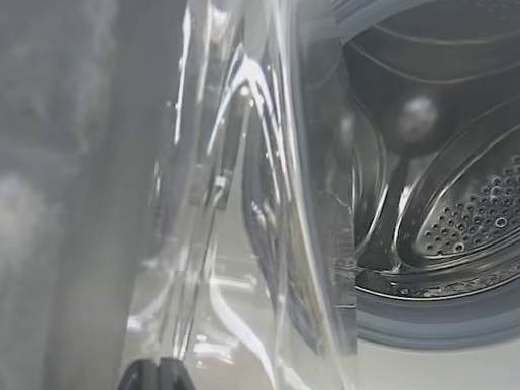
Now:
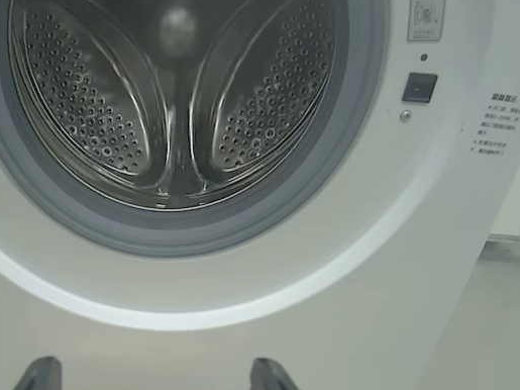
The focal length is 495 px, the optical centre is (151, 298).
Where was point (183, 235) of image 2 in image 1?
[397, 327]
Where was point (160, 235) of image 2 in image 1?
[373, 321]
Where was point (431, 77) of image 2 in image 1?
out of view
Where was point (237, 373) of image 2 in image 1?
out of view
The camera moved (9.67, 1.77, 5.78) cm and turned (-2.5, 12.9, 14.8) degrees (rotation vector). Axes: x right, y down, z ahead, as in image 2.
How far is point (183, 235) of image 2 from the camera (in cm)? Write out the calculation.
Same point in image 1: (397, 327)
Lens distortion: small
Without the rotation = (397, 327) rotated by (2.5, -12.9, -14.8) degrees = (268, 259)
Shift in x = 268 - 183 = 85 px
Pixels from centre = 268 - 151 = 117 px
Depth = (focal length * move right - pixels from centre * move ahead) / shift = (495 * 9.67 - 117 * 5.78) / 85 = (4786.65 - 676.26) / 85 = 4110.39 / 85 = 48.4 cm
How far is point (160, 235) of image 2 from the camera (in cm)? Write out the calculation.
Same point in image 1: (373, 321)
Lens distortion: small
Without the rotation = (373, 321) rotated by (2.5, -12.9, -14.8) degrees = (247, 259)
Shift in x = 247 - 160 = 87 px
Pixels from centre = 247 - 151 = 96 px
Depth = (focal length * move right - pixels from centre * move ahead) / shift = (495 * 9.67 - 96 * 5.78) / 87 = (4786.65 - 554.88) / 87 = 4231.77 / 87 = 48.6 cm
